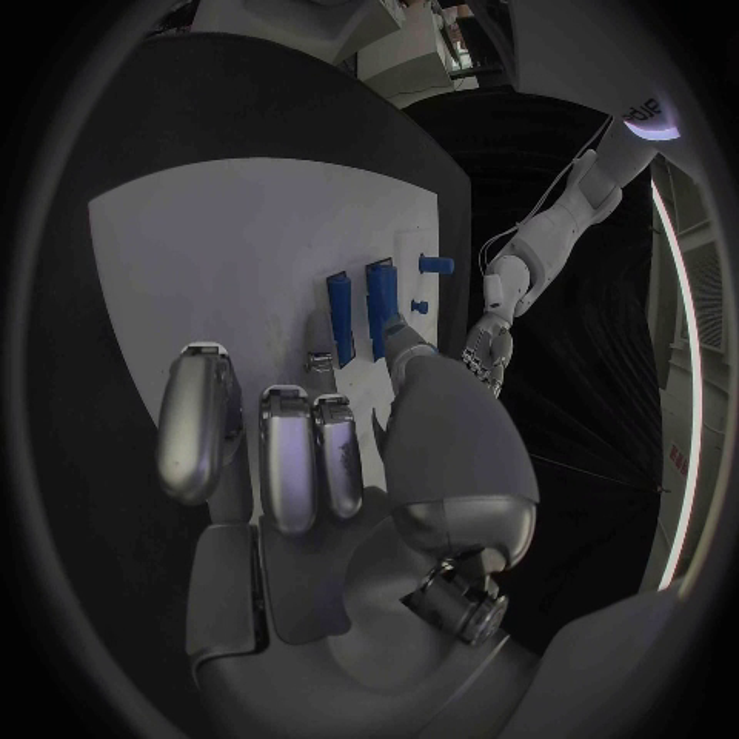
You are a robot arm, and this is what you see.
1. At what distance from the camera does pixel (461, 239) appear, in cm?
Roughly 45.3 centimetres
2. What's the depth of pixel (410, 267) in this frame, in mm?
Roughly 231 millimetres
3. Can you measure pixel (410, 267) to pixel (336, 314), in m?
Roughly 0.137 metres
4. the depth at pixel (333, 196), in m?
Roughly 0.132 metres
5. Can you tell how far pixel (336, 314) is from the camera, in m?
Roughly 0.138 metres
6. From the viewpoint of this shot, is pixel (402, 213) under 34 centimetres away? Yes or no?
Yes
